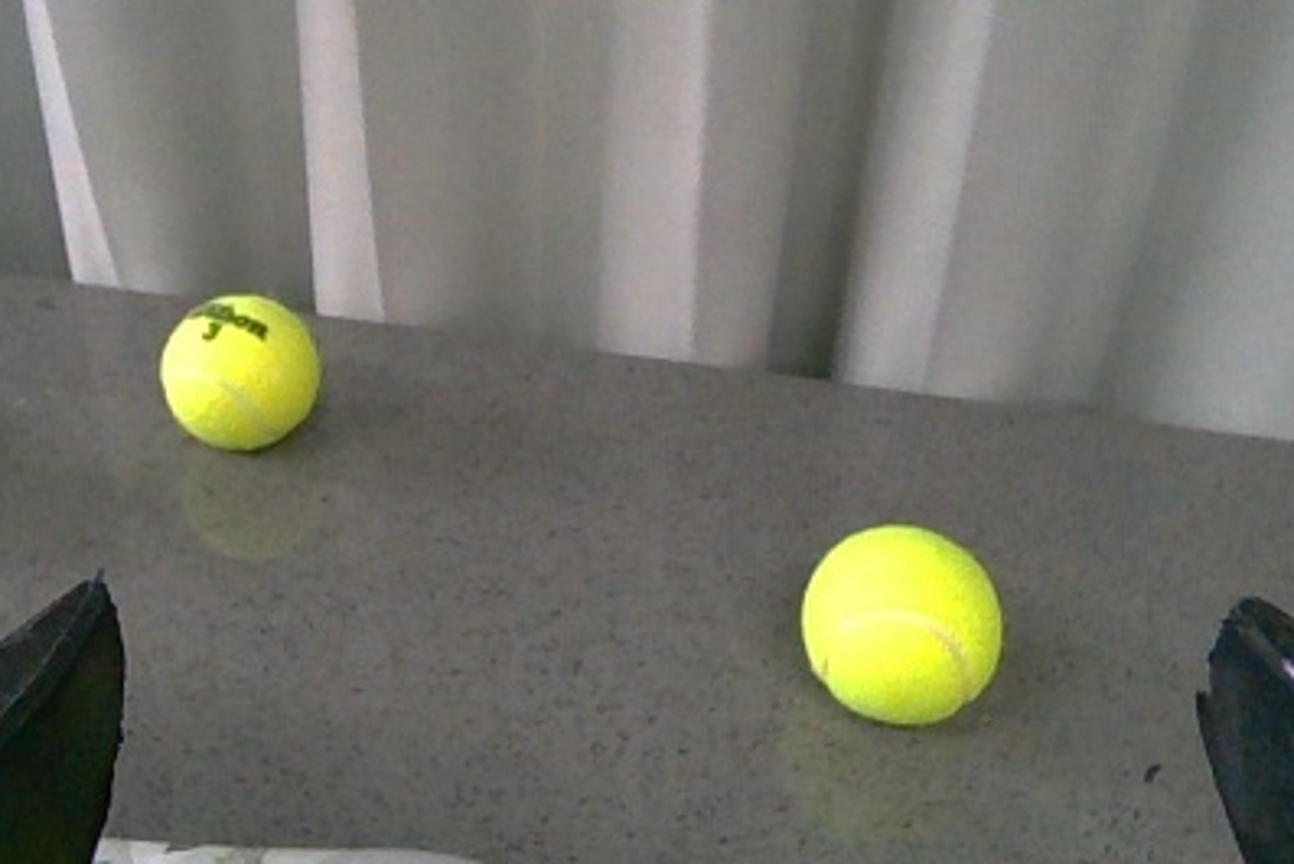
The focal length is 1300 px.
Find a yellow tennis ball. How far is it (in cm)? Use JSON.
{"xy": [901, 611], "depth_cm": 43.0}
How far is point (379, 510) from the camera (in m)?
0.559
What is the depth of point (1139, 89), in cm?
57.5
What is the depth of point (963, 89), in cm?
56.2
